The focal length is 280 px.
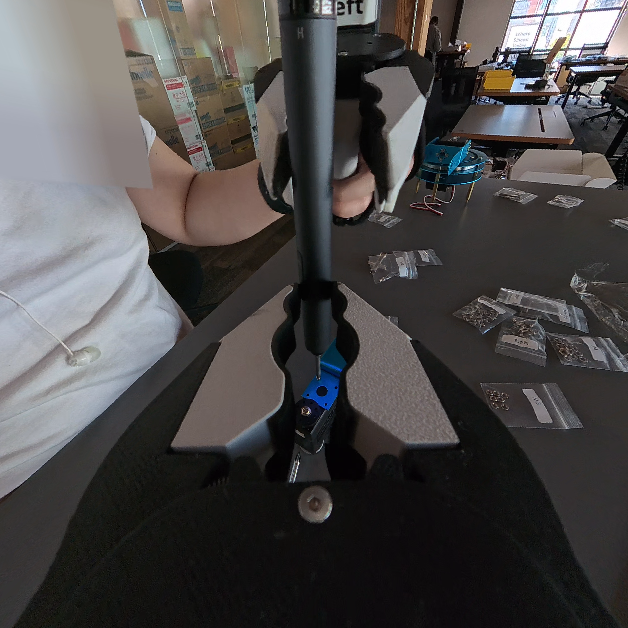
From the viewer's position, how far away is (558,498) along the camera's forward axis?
0.605 feet

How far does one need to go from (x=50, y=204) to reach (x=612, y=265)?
24.29 inches

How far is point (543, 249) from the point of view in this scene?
390mm

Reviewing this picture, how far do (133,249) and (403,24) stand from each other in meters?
3.68

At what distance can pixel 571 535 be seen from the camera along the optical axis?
0.562 ft

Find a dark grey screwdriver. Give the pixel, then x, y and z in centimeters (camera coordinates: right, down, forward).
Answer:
[308, 159], at (-0.2, -5.3, 9.4)

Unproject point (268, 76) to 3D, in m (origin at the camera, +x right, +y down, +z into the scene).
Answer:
(-0.025, -0.131, 0.153)

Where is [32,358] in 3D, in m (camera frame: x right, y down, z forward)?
(-0.211, 0.034, 0.215)

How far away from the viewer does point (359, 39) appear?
0.17m

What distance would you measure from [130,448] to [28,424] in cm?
23.0

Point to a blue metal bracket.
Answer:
(320, 391)

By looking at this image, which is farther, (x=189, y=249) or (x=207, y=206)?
(x=189, y=249)

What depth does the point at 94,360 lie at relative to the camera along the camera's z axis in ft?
0.78

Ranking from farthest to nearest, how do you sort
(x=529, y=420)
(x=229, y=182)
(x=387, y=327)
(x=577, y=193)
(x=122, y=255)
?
(x=577, y=193) > (x=229, y=182) > (x=122, y=255) > (x=529, y=420) > (x=387, y=327)

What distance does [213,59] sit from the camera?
2.50m

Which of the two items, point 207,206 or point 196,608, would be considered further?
point 207,206

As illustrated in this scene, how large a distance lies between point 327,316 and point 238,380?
0.264 ft

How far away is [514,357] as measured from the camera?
26.6cm

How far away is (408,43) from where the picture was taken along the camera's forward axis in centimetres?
265.0

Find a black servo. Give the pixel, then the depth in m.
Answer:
(313, 427), 0.181 m
